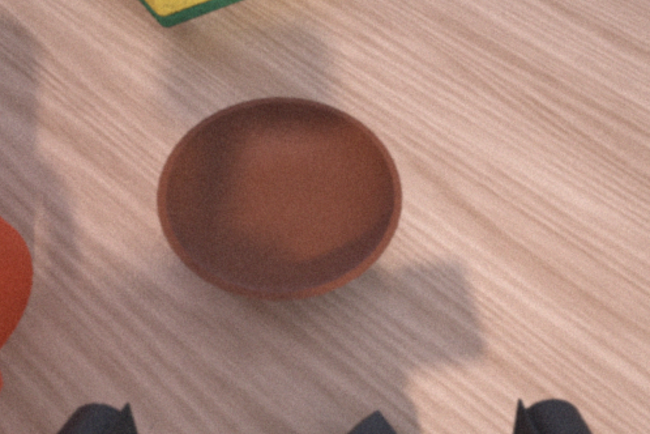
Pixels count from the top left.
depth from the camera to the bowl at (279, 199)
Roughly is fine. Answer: Approx. 7 inches
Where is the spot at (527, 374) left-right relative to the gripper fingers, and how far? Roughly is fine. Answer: Right by 3 inches
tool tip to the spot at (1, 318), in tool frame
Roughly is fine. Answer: Left by 4 inches, up by 0 inches, forward by 2 inches
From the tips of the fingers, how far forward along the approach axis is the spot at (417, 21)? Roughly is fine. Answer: Approx. 8 inches
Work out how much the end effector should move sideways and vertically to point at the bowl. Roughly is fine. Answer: Left by 1 inch, up by 1 inch
